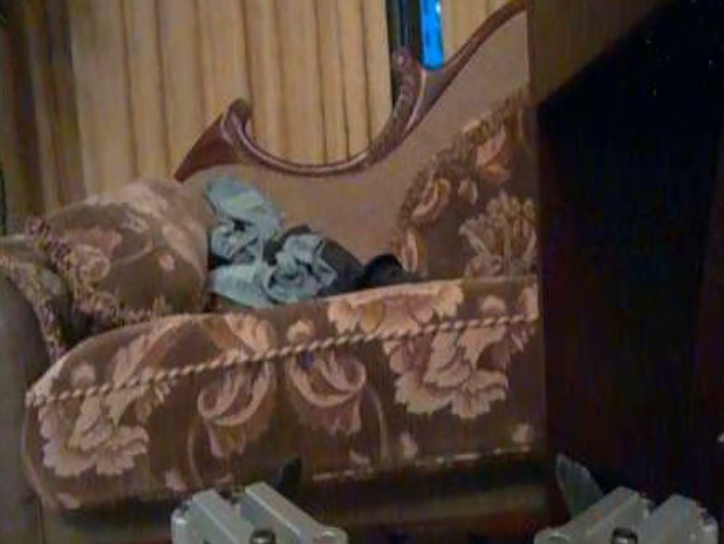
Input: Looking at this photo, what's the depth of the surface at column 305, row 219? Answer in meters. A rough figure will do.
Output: 1.78 meters
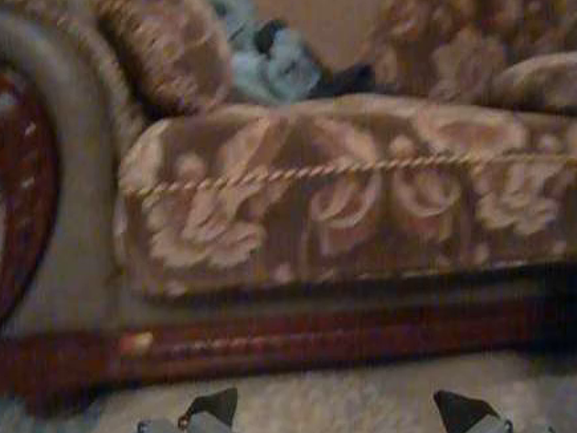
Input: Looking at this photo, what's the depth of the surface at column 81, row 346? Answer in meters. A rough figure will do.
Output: 0.84 meters
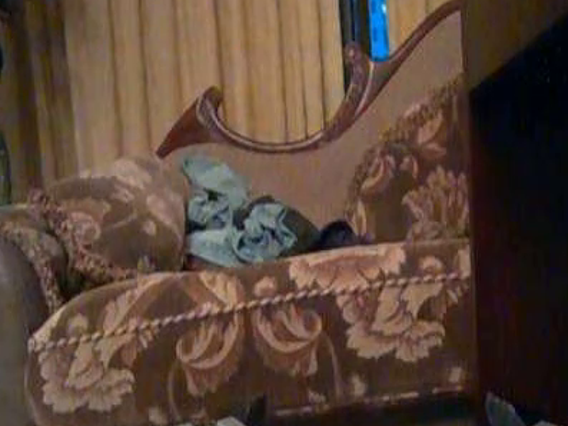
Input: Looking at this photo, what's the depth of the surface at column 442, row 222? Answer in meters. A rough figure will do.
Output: 1.38 meters
